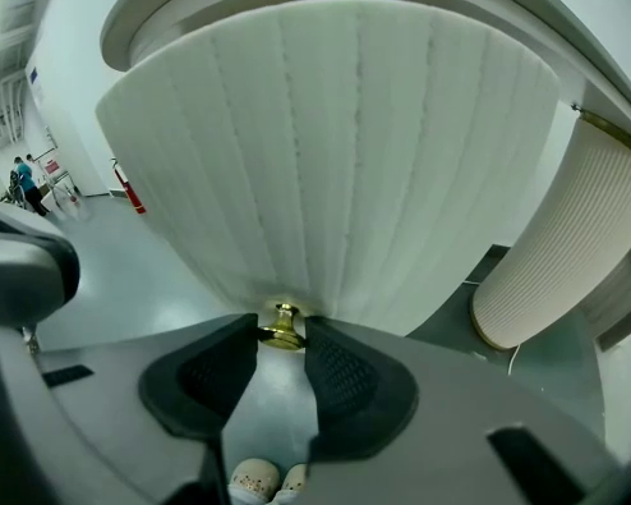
please estimate depth for the small brass knob near (282, 326) Answer: 11.0 centimeters.
please estimate depth for pixel (170, 358) Answer: 5.3 centimeters.
please estimate depth for pixel (399, 143) Answer: 5.6 centimeters.
please estimate depth for pixel (243, 317) Answer: 10.6 centimeters.
please estimate depth for pixel (137, 348) Answer: 5.0 centimeters.
